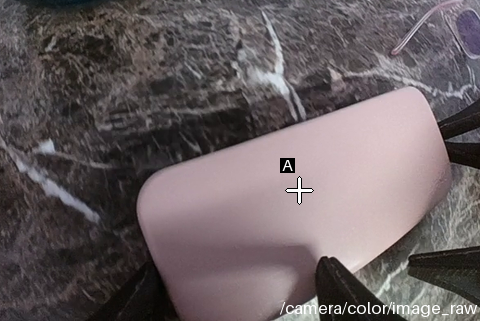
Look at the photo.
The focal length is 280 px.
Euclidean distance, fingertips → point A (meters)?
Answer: Around 0.038 meters, I'd say.
